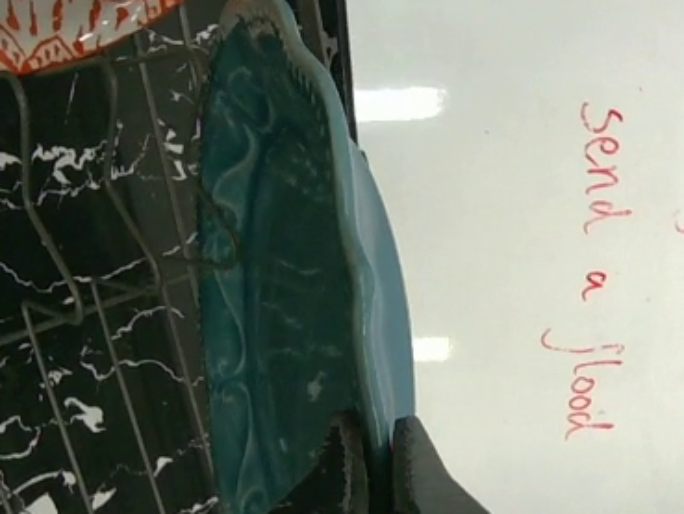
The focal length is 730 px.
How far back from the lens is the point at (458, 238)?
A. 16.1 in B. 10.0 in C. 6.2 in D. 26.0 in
A
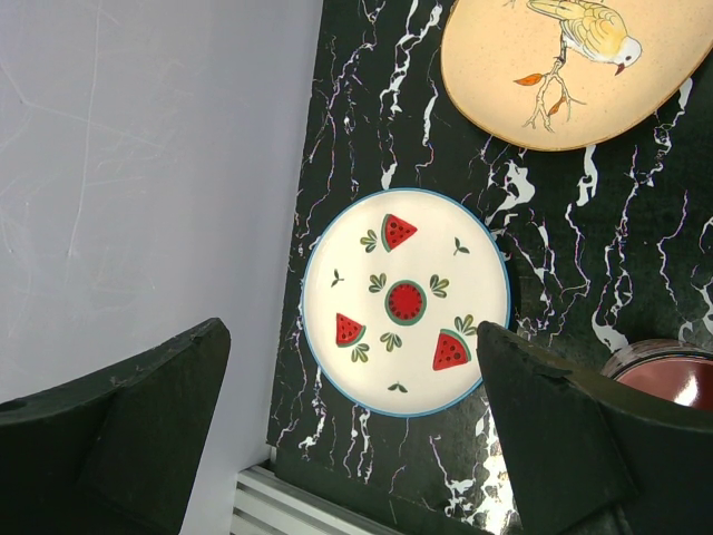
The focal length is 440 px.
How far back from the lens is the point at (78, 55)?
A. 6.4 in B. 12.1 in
B
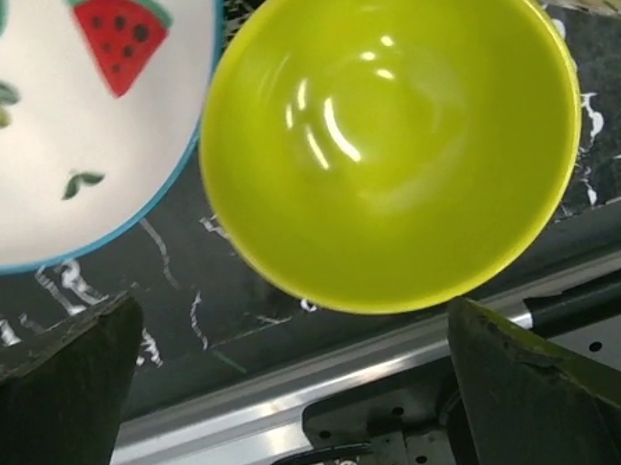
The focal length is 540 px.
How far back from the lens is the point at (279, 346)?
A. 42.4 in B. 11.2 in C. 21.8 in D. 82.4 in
B
